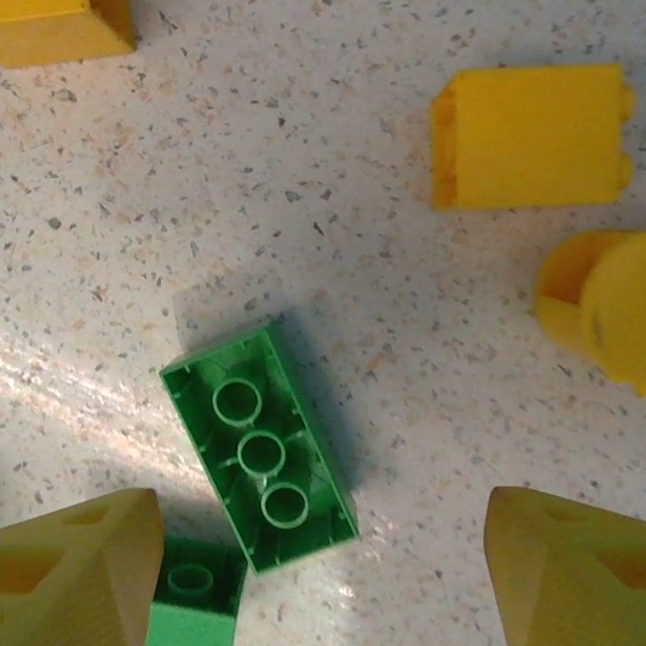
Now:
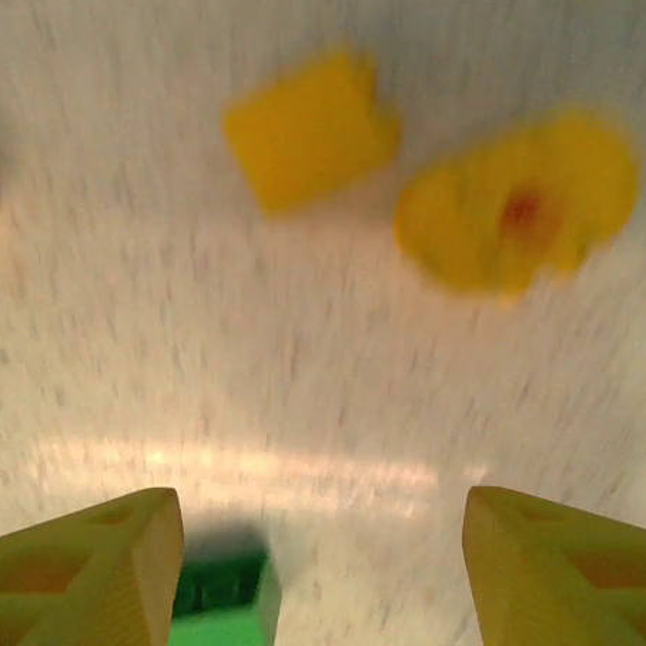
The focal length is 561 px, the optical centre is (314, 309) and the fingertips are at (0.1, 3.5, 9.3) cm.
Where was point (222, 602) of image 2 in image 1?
[194, 593]
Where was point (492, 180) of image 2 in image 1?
out of view
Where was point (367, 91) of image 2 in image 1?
[621, 125]
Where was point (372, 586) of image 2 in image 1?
[353, 621]
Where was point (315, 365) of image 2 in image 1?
[393, 379]
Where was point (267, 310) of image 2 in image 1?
[370, 302]
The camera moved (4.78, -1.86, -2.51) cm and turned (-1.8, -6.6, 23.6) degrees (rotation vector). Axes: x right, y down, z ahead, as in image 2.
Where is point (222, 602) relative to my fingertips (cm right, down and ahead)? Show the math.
Same point in image 1: (194, 593)
Lens distortion: small
Corrected for the turn = (194, 593) rotated by (1.8, 6.6, -23.6) degrees = (376, 581)
Parallax in x = 376 - 222 = 154 px
Pixels from centre = 376 - 314 = 62 px
Depth = (focal length · move right - pixels from centre · move ahead) / parallax = (561 · 4.78 - 62 · (-2.51)) / 154 = (2681.58 - (-155.62)) / 154 = 2837.2 / 154 = 18.4 cm
Right of the camera = (x - centre x) · depth / focal length = (222 - 314) · 18.4 / 561 = -3.0 cm
Down from the camera = (y - centre y) · depth / focal length = (602 - 309) · 18.4 / 561 = 9.6 cm
Offset = (right, down, depth) - fingertips = (-3.0, 9.6, 18.4) - (0.1, 3.5, 9.3) = (-3.1, 6.1, 9.1) cm
Between the fingers? no
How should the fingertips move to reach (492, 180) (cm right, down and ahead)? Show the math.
Same point in image 1: out of view, so can't triangulate
Depth ≈ 14.6 cm
Right of the camera = (x - centre x) · depth / focal length = (492 - 314) · 14.6 / 561 = 4.6 cm
Down from the camera = (y - centre y) · depth / focal length = (180 - 309) · 14.6 / 561 = -3.4 cm
Offset = (right, down, depth) - fingertips = (4.6, -3.4, 14.6) - (0.1, 3.5, 9.3) = (4.5, -6.9, 5.3) cm
Between the fingers? no
